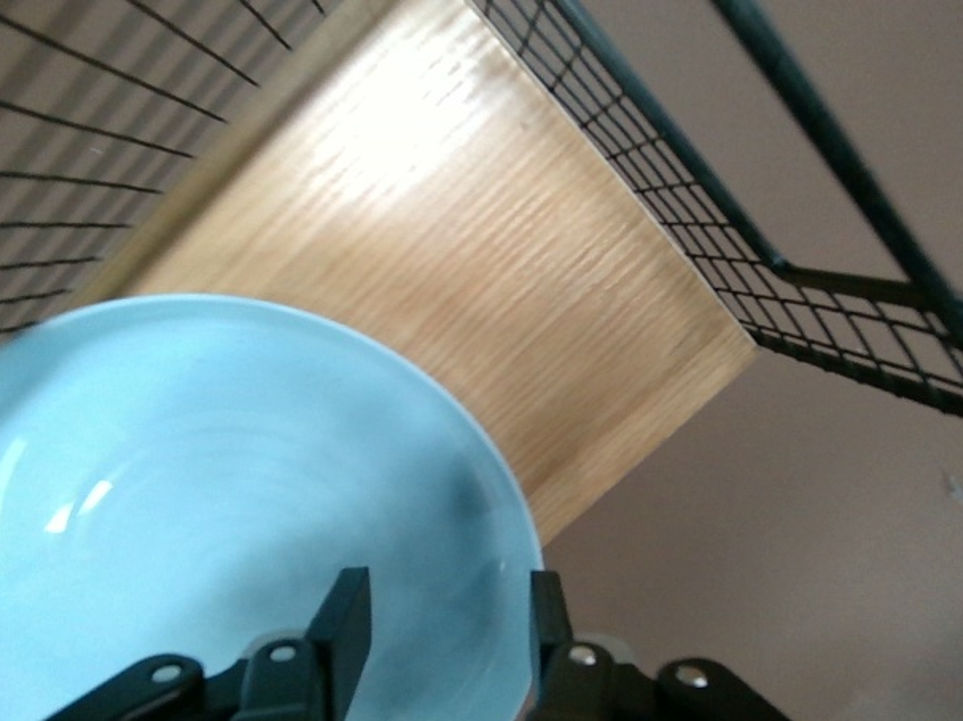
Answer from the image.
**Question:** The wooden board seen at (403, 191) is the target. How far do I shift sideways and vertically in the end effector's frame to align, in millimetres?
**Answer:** 14 left / 112 up

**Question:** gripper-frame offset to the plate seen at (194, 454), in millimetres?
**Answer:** 75 left / 38 up / 18 forward

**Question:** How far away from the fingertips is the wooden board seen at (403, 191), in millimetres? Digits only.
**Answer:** 114

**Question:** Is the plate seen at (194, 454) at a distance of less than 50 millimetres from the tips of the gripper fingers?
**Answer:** no

